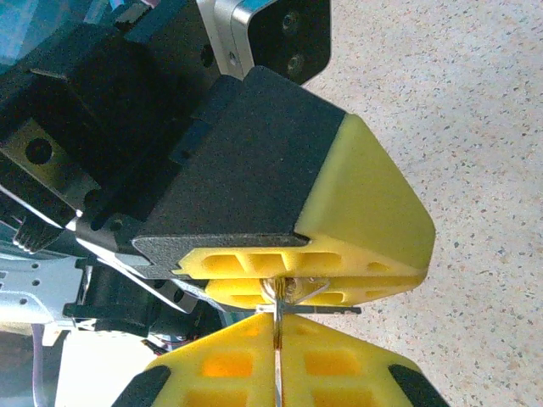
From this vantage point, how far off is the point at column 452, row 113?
26.5 centimetres

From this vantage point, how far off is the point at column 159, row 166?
9.4 centimetres

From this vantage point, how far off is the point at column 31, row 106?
7.2 centimetres

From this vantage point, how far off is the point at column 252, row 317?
8.6 centimetres

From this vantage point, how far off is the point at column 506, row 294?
19.9 centimetres

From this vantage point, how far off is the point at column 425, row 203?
25.7 centimetres

